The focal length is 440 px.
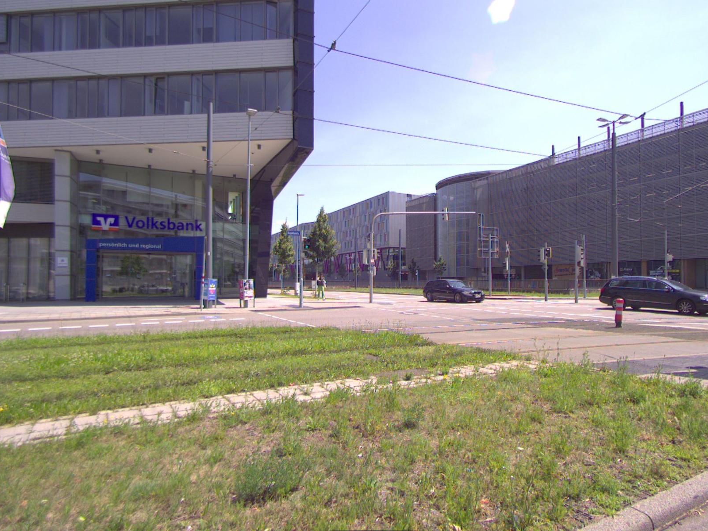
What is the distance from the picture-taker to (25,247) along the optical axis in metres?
28.0

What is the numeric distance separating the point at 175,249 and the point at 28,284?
8860mm

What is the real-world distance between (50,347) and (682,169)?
71617 millimetres

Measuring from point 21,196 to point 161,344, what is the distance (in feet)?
82.5

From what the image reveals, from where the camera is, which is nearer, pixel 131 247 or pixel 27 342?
pixel 27 342

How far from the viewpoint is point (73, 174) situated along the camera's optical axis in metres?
27.4

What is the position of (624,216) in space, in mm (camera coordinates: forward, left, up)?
(65060, -41476, 7266)

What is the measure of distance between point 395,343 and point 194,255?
882 inches

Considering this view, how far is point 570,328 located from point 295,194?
30273mm

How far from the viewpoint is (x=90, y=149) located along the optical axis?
85.2 ft

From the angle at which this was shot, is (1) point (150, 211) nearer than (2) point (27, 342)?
No

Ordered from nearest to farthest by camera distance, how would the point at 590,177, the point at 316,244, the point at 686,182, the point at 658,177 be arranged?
the point at 316,244 < the point at 686,182 < the point at 658,177 < the point at 590,177

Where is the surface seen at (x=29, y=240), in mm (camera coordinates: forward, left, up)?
(28260, 20257, 1496)

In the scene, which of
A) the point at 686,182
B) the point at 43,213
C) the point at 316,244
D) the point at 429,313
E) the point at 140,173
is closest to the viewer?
the point at 429,313

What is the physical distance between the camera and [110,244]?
1029 inches

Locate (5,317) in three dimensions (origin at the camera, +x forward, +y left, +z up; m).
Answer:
(14.14, 10.89, -1.57)

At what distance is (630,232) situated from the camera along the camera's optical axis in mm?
64186

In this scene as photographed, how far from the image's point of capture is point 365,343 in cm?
887

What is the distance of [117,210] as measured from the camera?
93.2ft

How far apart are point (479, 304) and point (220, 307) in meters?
12.0

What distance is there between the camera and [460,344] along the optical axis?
850 centimetres

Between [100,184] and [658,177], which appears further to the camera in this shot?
[658,177]

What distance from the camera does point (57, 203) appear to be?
25.5 meters
